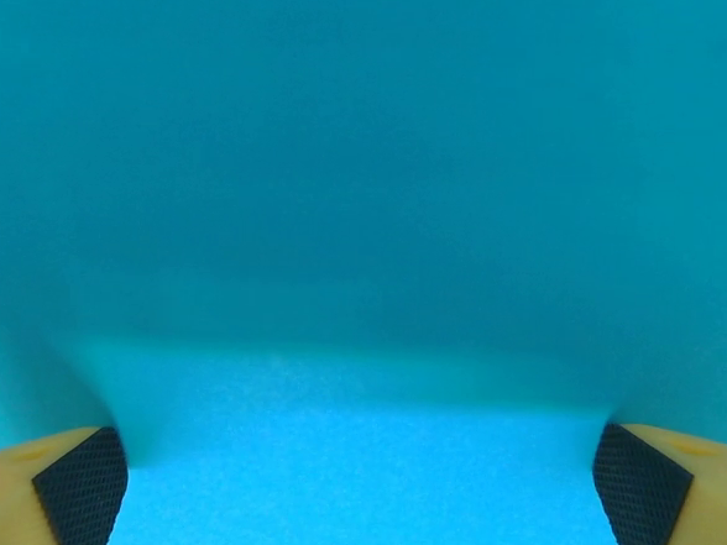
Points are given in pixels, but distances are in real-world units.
How far does pixel <627, 318> sit from pixel <77, 523>? -> Approx. 96 mm
Estimate depth: pixel <627, 318>. -> Approx. 80 mm
Tell me the distance from the viewpoint to pixel <242, 85>. -> Approx. 64 mm
the depth at pixel <398, 3>? -> Approx. 59 mm
Is pixel <77, 523> nearer than 30 mm to the camera or not? -> No
Determine whether pixel <395, 459> is located at a distance greater than 40 mm from the camera. -> Yes
Depth estimate for pixel <597, 420>, please. -> Approx. 90 mm
Camera distance of pixel <275, 402>? -> Approx. 88 mm
